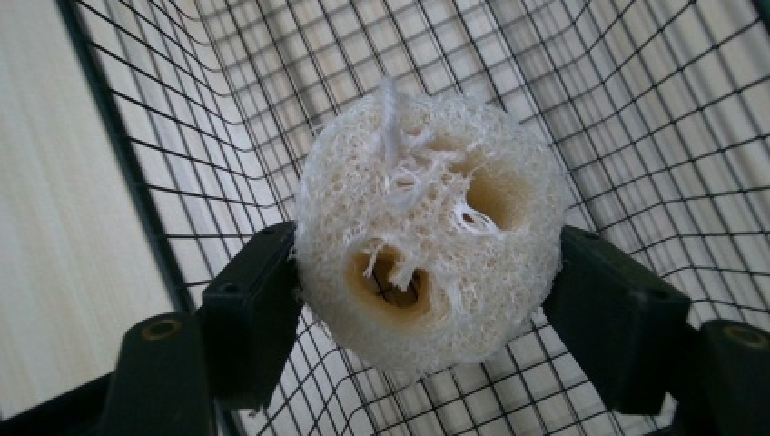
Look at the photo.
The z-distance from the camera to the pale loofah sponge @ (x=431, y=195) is 6.9 cm.
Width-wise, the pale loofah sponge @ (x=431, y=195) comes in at 5.0 cm.
